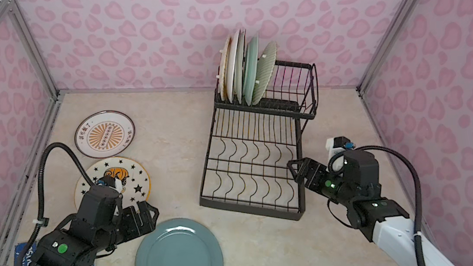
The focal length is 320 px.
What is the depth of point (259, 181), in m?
0.960
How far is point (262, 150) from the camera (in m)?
1.044
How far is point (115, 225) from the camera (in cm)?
65.2
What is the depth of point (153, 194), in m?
0.962
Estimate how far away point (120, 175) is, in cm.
99.3
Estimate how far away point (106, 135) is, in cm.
109.3
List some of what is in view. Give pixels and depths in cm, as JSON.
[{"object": "white plate orange sunburst", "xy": [100, 134], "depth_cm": 109.4}]
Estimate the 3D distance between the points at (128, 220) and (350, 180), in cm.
46.8
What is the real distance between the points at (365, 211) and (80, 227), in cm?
52.3
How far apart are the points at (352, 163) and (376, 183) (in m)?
0.055
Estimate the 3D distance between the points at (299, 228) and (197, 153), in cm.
37.2
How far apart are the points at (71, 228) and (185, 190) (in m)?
0.432
